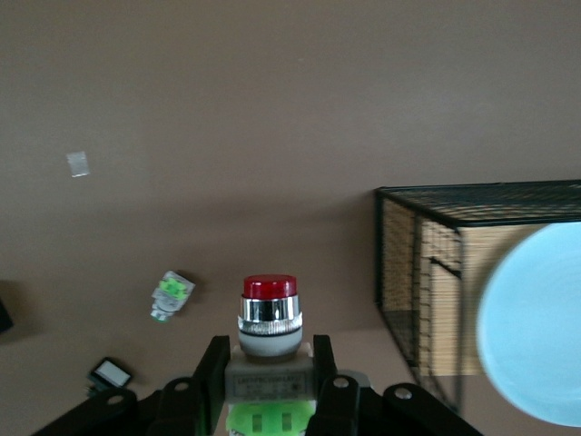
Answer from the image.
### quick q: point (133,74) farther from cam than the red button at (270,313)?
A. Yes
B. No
A

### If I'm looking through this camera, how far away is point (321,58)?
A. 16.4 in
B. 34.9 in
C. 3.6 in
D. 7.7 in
A

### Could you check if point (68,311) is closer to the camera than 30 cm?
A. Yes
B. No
B

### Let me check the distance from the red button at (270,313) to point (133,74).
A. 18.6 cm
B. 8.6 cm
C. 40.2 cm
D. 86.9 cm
C

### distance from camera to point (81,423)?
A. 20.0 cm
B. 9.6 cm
B

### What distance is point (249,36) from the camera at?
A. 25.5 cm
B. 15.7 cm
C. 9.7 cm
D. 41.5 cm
D

